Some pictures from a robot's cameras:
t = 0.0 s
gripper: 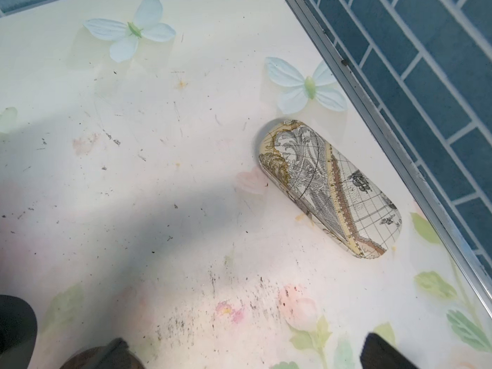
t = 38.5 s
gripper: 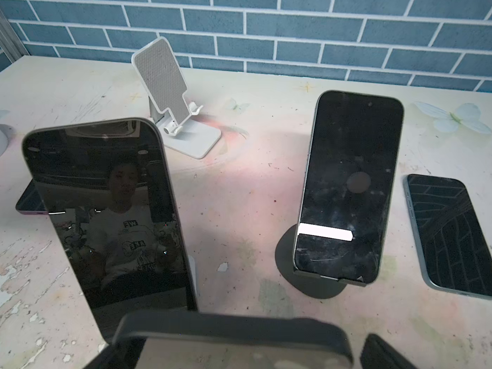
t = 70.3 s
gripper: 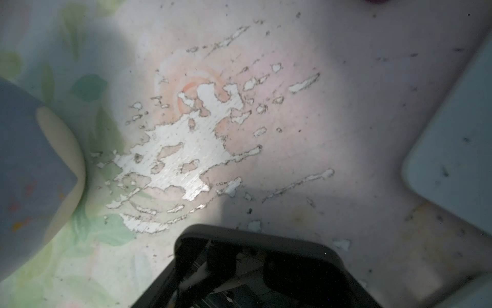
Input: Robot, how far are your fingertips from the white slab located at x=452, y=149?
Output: Around 10.8 cm
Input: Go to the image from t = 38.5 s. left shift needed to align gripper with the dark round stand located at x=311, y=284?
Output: Nope
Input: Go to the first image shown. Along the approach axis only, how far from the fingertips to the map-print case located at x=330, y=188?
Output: Around 15.2 cm
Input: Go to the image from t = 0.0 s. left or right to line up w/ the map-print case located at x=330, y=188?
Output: Right
